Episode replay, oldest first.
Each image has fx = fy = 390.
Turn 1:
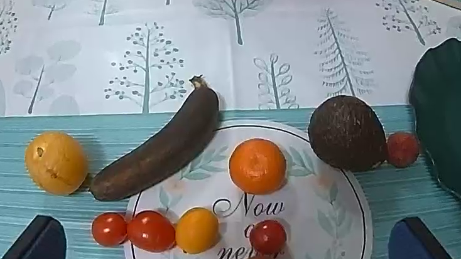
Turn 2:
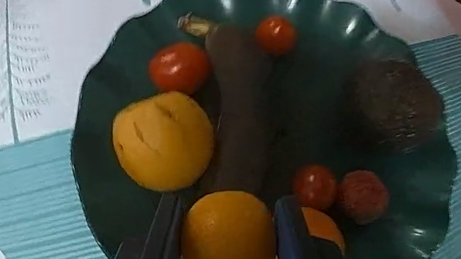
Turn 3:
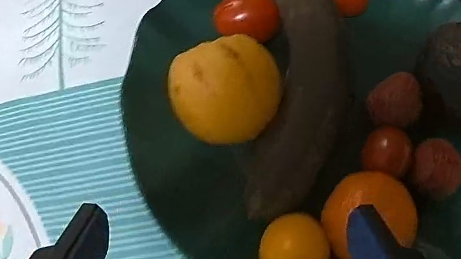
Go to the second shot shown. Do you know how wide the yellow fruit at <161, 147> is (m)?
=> 0.051 meters
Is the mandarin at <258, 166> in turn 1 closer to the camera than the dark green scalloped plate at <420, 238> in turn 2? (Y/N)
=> N
